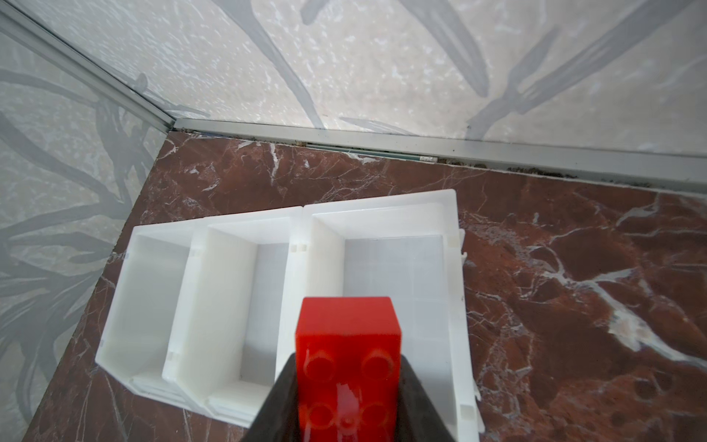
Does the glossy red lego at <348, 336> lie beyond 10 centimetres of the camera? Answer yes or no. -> No
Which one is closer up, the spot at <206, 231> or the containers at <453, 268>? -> The containers at <453, 268>
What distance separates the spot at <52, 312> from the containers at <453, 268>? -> 69.0 centimetres
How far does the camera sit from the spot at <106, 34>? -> 33.7 centimetres
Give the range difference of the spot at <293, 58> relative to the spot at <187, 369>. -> 3.8 centimetres
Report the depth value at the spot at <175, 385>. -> 22.1 centimetres
